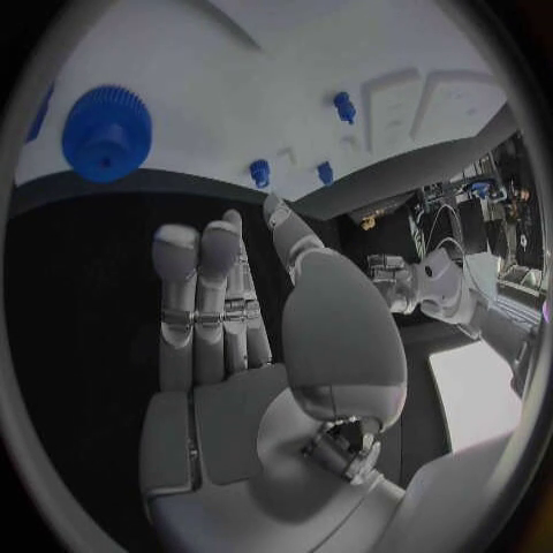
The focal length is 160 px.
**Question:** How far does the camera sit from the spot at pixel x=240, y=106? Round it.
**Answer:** 8cm

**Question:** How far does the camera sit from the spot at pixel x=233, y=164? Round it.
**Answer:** 15cm

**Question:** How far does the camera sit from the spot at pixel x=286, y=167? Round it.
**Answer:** 18cm

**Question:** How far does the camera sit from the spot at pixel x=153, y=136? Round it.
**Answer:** 7cm

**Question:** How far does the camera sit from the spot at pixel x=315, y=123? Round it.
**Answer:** 11cm

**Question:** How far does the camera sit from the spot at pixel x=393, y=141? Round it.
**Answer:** 14cm

